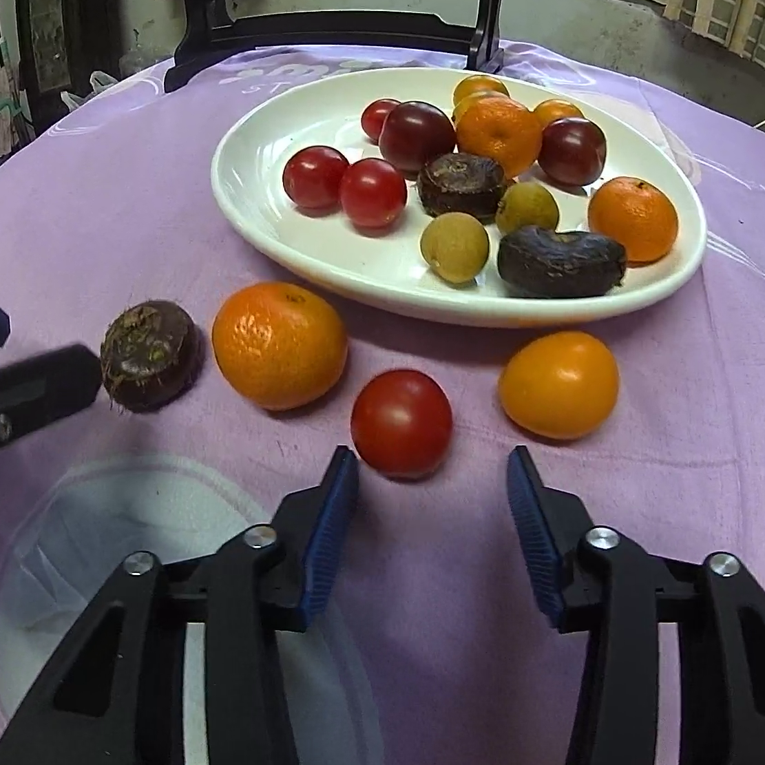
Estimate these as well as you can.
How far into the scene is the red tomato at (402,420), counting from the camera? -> approx. 11.2 cm
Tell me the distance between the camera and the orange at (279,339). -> approx. 11.4 cm
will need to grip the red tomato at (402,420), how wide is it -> approx. 2.8 cm
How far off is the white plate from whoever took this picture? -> approx. 18.3 cm
